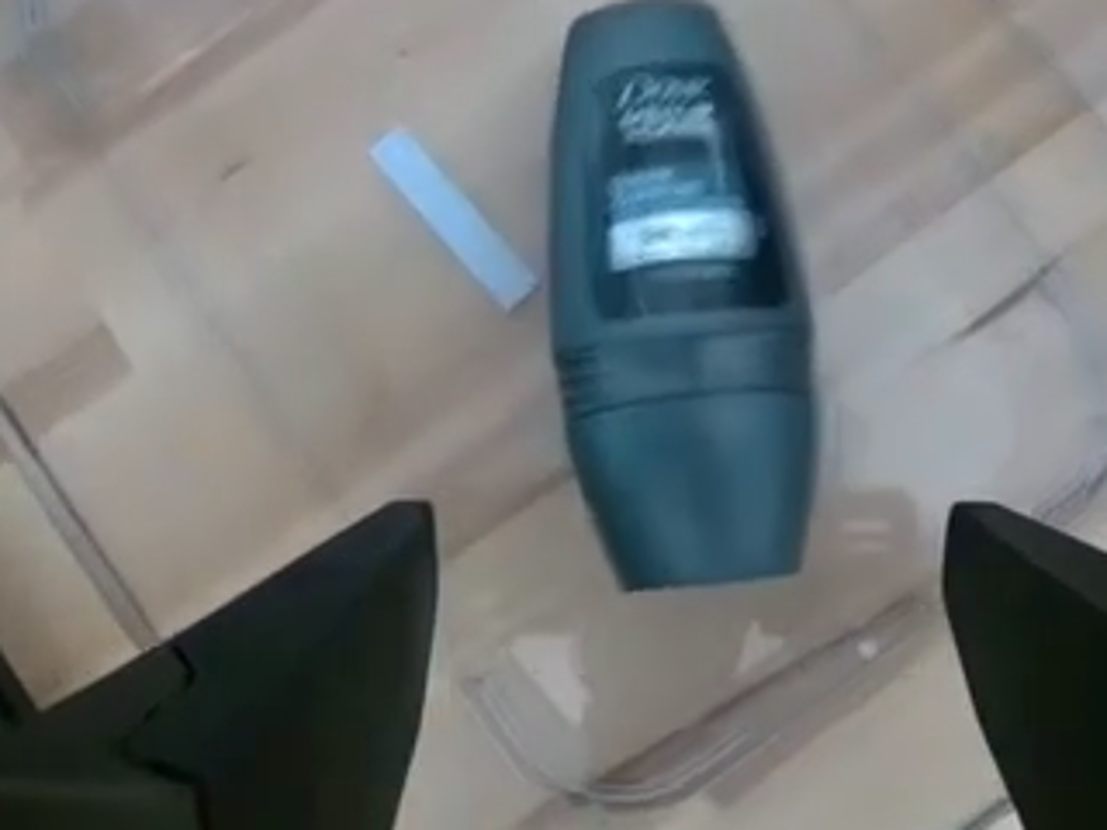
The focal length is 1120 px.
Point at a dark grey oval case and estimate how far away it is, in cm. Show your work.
Pixel: (672, 285)
Edge pixels: (547, 303), (805, 280)
Apparent size = sqrt((805 - 547)**2 + (303 - 280)**2) = 259 px
Real size ~ 4.4 cm
Depth = focal length * real size / apparent size = 1120 * 4.4 / 259 = 19.0 cm
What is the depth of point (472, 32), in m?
0.235
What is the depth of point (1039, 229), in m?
0.226
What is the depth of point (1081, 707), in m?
0.083
